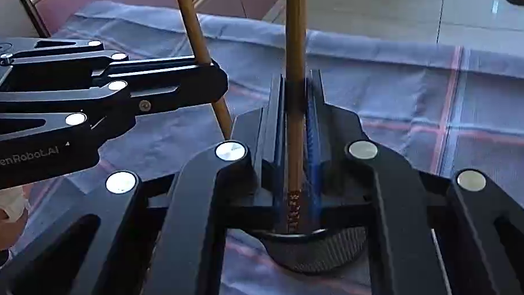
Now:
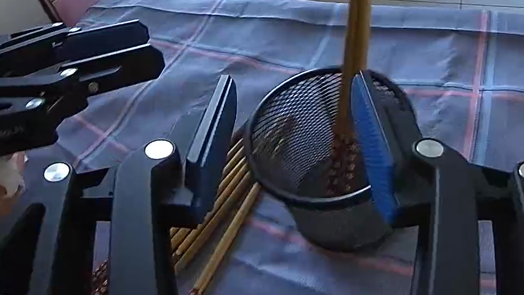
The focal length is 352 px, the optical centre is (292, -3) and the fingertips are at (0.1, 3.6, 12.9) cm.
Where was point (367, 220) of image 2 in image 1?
[328, 248]
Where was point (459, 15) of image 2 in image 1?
[432, 51]
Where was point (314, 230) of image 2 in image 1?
[280, 254]
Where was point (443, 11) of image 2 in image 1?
[418, 45]
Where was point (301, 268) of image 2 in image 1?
[268, 287]
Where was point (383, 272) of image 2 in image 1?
[343, 294]
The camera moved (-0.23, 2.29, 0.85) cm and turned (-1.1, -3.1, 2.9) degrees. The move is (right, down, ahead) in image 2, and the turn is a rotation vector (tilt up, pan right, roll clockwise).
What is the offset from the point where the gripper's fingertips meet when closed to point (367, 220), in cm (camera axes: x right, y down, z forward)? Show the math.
In image 1: (328, 248)
Lens distortion: too large to triangulate
Depth by eye ≈ 16.0 cm
Right of the camera ≈ 4.1 cm
Down from the camera ≈ 12.1 cm
Offset = (right, down, depth) − fingertips = (4.1, 12.1, 16.0) − (0.1, 3.6, 12.9) = (4.0, 8.5, 3.1) cm
Between the fingers? no
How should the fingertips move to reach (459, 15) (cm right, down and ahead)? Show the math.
In image 1: (432, 51)
Lens distortion: too large to triangulate
Depth by eye ≈ 32.4 cm
Right of the camera ≈ 16.7 cm
Down from the camera ≈ 1.7 cm
Offset = (right, down, depth) − fingertips = (16.7, 1.7, 32.4) − (0.1, 3.6, 12.9) = (16.6, -1.9, 19.5) cm
Between the fingers? no
